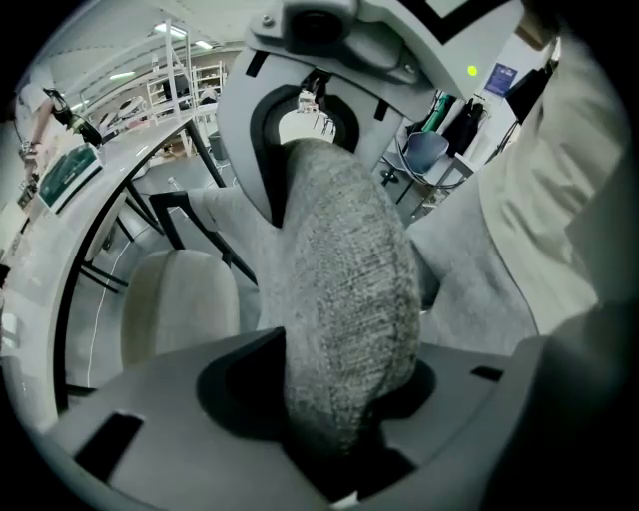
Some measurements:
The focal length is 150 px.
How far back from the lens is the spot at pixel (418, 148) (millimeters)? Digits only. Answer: 1193
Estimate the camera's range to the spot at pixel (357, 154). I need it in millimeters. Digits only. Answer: 89
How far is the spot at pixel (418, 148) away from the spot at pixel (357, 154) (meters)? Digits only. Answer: 1.829
